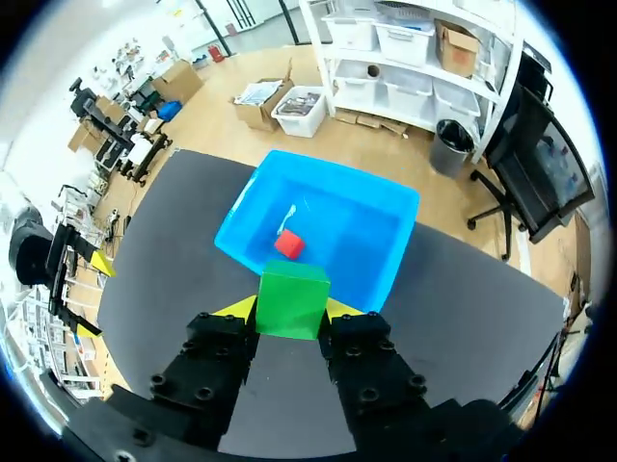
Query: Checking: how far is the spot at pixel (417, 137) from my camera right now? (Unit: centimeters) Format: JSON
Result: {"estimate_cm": 113.1}
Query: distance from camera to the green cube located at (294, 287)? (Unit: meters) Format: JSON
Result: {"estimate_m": 0.095}
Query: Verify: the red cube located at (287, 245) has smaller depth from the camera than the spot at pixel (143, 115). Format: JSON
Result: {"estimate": true}
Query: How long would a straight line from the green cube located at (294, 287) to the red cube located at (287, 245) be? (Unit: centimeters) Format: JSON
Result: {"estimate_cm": 18.1}
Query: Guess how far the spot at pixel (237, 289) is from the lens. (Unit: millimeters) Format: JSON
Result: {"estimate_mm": 302}
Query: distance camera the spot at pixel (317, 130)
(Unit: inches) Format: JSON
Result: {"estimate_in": 54.4}
